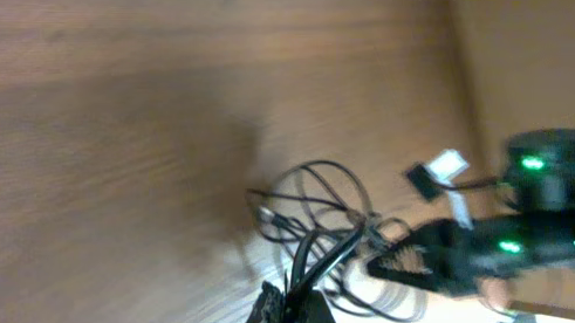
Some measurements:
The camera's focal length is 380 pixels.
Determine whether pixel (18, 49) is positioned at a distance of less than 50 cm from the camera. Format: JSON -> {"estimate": true}
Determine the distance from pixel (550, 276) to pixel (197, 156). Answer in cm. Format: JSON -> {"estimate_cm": 92.9}
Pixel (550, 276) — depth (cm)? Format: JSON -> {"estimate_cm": 88.8}
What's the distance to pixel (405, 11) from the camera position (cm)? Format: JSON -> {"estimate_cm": 74.2}
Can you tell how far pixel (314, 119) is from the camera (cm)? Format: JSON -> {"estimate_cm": 52.4}
